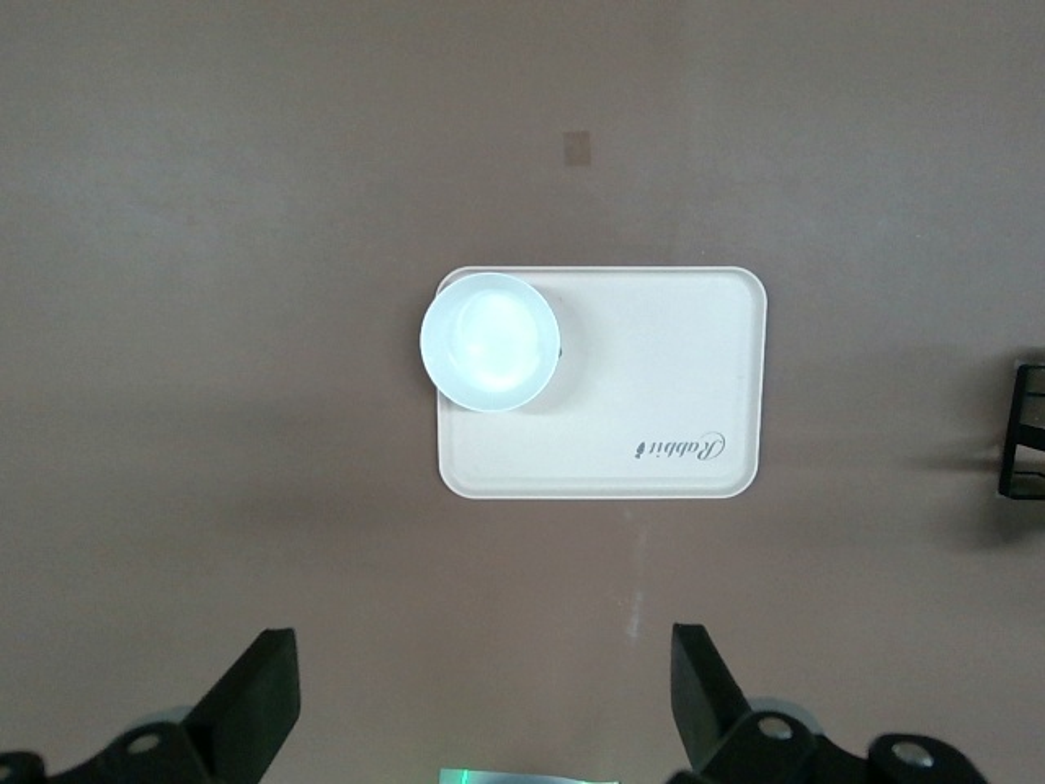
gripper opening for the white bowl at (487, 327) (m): 0.118
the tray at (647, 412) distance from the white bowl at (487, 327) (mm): 172
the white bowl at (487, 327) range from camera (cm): 57.1
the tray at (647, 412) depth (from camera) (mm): 604
